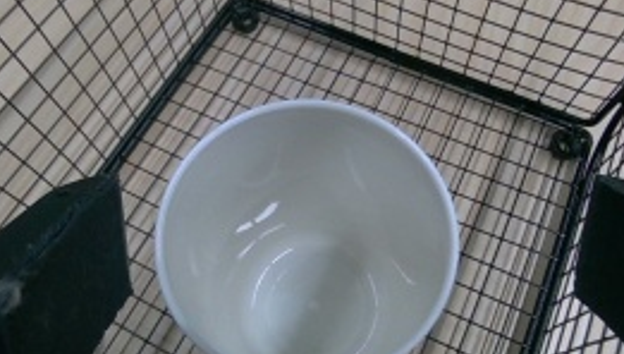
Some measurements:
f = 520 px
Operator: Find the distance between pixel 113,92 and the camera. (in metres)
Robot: 0.277
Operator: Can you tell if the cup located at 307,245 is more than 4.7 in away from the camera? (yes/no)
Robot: Yes
